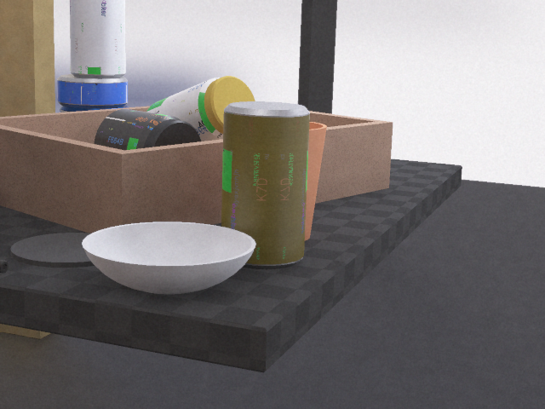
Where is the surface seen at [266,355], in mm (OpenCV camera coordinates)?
(-4, 95, 571)

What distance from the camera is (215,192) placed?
82.8 centimetres

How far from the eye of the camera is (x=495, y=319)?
2853 millimetres

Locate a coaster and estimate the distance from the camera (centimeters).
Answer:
(53, 250), 71.2 centimeters

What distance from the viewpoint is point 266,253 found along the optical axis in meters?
0.689

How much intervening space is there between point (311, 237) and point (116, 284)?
0.693 ft

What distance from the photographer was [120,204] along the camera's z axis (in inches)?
29.56

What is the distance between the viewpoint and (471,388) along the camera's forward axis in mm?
2316

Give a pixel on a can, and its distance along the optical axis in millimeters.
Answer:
(266, 179), 677 millimeters

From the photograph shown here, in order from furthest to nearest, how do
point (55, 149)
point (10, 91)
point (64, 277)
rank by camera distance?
point (10, 91) > point (55, 149) > point (64, 277)

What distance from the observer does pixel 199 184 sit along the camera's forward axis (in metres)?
0.811

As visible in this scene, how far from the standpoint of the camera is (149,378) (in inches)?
90.97

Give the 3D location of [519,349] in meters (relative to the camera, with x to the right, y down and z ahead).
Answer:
(0.703, 0.414, 2.599)

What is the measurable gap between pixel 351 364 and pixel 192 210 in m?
1.717

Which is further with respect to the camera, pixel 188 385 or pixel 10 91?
pixel 10 91

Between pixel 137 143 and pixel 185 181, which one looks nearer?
pixel 185 181

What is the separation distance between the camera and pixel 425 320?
9.235 ft

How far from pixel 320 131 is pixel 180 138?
0.726 feet

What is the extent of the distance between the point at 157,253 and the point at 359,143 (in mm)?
352
